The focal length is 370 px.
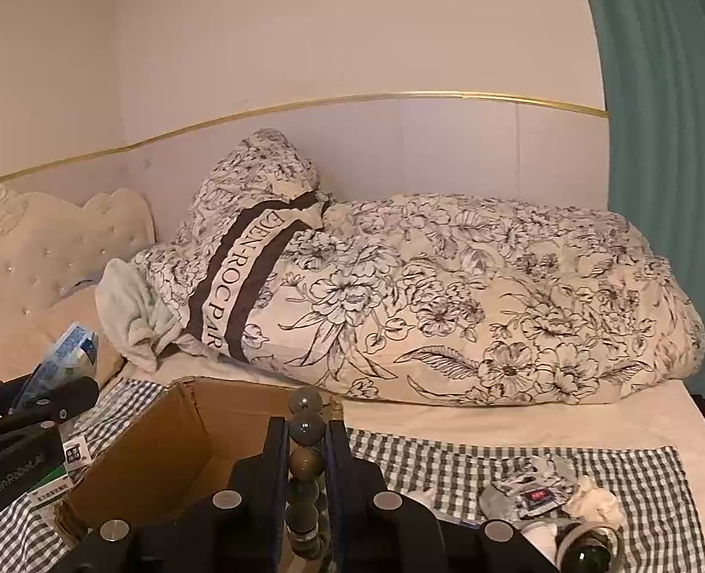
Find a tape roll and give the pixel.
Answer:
(588, 551)

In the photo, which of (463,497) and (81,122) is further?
(81,122)

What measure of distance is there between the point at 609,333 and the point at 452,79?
927mm

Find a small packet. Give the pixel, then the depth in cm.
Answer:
[534, 497], 33.4 cm

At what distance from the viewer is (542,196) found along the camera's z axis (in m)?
1.095

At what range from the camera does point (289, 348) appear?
0.592 m

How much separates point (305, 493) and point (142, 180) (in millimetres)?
1907

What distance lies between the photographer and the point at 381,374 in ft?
1.865

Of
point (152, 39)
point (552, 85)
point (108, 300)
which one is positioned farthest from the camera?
point (152, 39)

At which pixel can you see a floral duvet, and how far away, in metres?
(484, 316), 0.587 metres

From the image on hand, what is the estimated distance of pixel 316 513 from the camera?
10.2 cm

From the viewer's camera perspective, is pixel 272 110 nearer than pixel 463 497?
No

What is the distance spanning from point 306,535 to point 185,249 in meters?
0.809

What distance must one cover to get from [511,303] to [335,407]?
1.275ft

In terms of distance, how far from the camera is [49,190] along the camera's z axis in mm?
1135

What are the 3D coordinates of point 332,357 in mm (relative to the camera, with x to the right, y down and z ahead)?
(-31, 114, 582)

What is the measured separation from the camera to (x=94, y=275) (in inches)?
49.92

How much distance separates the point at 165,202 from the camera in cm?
158.9

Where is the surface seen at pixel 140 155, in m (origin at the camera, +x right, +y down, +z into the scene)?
(-1.021, -0.696, 1.533)

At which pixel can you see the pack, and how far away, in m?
[66, 355], 0.156 m

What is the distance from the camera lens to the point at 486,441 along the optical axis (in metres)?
0.497
